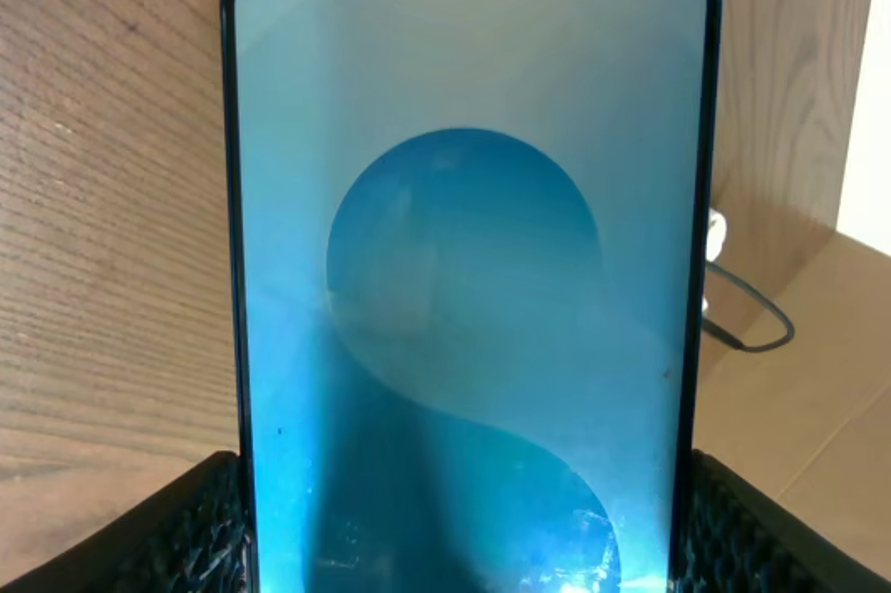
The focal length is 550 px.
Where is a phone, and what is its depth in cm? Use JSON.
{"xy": [471, 126], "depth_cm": 7.9}
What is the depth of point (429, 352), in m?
0.087
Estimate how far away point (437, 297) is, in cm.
8.5
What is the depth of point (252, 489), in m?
0.093
